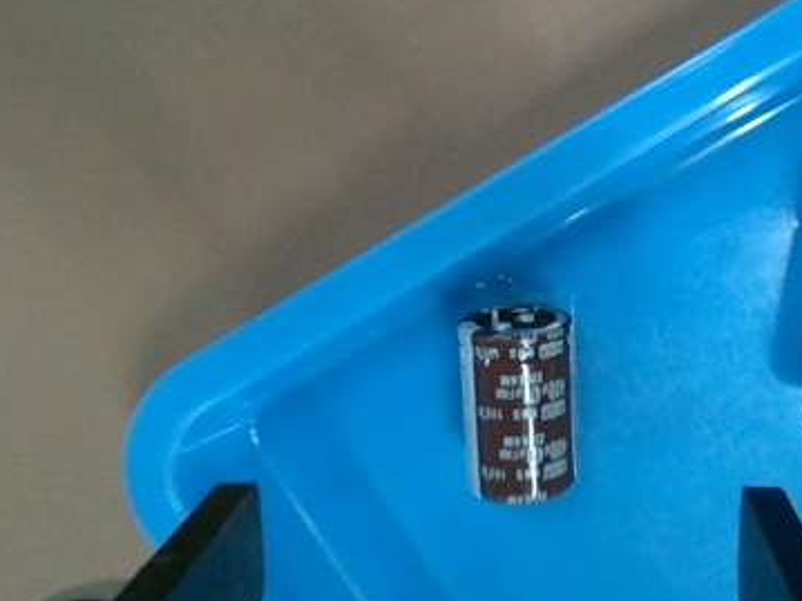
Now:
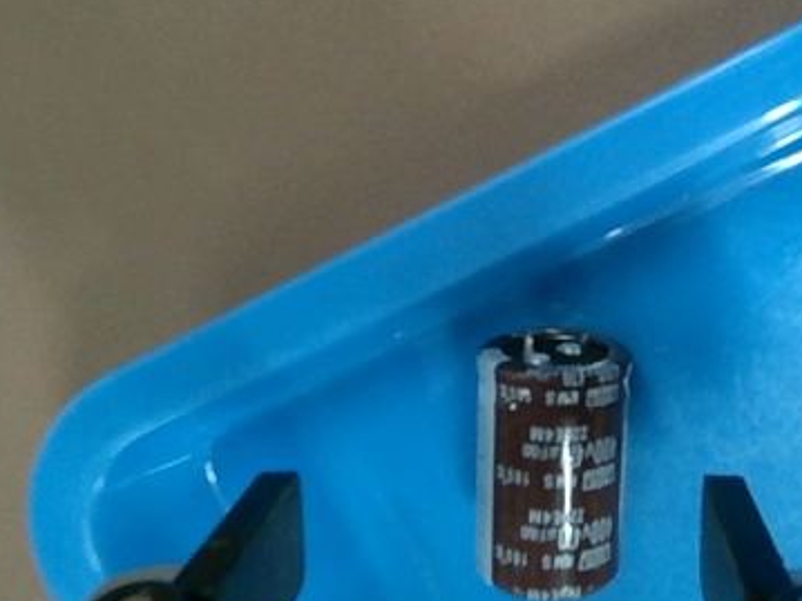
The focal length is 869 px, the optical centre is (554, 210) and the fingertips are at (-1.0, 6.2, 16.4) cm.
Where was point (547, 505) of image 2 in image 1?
[517, 433]
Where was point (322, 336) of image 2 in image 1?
[340, 322]
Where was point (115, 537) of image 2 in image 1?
[190, 488]
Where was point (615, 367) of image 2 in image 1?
[560, 328]
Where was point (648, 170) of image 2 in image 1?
[578, 179]
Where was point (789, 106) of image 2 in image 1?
[678, 124]
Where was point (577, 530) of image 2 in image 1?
[540, 449]
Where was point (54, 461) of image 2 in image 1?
[140, 434]
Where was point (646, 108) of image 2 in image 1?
[571, 136]
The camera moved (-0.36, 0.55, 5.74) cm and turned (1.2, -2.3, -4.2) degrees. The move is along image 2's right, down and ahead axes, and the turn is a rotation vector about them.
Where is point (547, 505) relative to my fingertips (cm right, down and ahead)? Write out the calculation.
Same point in image 1: (517, 433)
Lens distortion: small
Without the rotation = (517, 433) rotated by (-1.2, 2.3, 4.2) degrees = (535, 450)
Shift in y = 450 - 505 = -55 px
Pixels from centre = 450 - 210 = 240 px
Depth = (focal length * move down - pixels from centre * move ahead) / shift = (869 * 0.55 - 240 * 5.74) / (-55) = (477.95 - 1377.6) / (-55) = -899.65 / (-55) = 16.4 cm
Right of the camera = (x - centre x) * depth / focal length = (547 - 554) * 16.4 / 869 = -0.1 cm
Down from the camera = (y - centre y) * depth / focal length = (505 - 210) * 16.4 / 869 = 5.6 cm
Offset = (right, down, depth) - fingertips = (-0.1, 5.6, 16.4) - (-1.0, 6.2, 16.4) = (0.9, -0.6, 0.0) cm
Between the fingers? yes
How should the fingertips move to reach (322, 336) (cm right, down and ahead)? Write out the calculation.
Same point in image 1: (340, 322)
Lens distortion: small
Without the rotation = (340, 322) rotated by (-1.2, 2.3, 4.2) degrees = (368, 325)
Shift in x = 368 - 322 = 46 px
Pixels from centre = 368 - 554 = -186 px
Depth = (focal length * move right - pixels from centre * move ahead) / shift = (869 * (-0.36) - (-186) * 5.74) / 46 = (-312.84 - (-1067.64)) / 46 = 754.8 / 46 = 16.4 cm
Right of the camera = (x - centre x) * depth / focal length = (322 - 554) * 16.4 / 869 = -4.4 cm
Down from the camera = (y - centre y) * depth / focal length = (336 - 210) * 16.4 / 869 = 2.4 cm
Offset = (right, down, depth) - fingertips = (-4.4, 2.4, 16.4) - (-1.0, 6.2, 16.4) = (-3.4, -3.8, 0.0) cm
Between the fingers? no
